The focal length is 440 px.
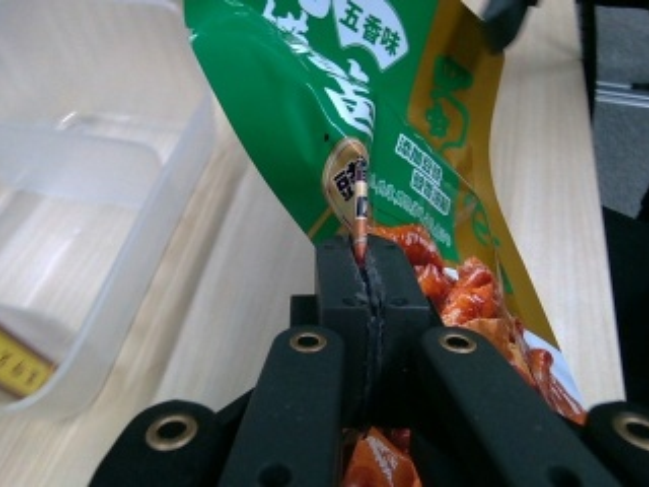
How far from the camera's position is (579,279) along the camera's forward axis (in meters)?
0.259

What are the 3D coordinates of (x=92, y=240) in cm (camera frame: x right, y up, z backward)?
(-14.9, 0.2, -27.8)

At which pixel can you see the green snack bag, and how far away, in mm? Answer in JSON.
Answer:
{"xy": [364, 122], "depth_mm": 128}

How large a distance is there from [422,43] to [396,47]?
0.046 ft

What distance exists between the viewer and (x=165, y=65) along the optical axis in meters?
0.298

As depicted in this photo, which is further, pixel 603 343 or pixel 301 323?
pixel 603 343

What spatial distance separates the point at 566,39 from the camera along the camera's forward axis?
15.13 inches

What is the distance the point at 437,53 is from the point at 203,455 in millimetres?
175

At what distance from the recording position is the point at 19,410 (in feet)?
0.567

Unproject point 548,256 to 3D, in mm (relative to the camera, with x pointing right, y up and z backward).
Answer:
(135, -8, -267)

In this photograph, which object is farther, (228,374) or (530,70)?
(530,70)

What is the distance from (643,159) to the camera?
3.920 ft

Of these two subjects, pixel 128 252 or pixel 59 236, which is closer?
pixel 128 252

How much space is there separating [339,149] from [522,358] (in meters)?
0.082

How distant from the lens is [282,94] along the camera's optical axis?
0.119m

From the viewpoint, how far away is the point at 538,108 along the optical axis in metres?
0.338

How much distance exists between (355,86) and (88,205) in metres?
0.229

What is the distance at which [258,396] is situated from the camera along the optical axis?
0.194ft
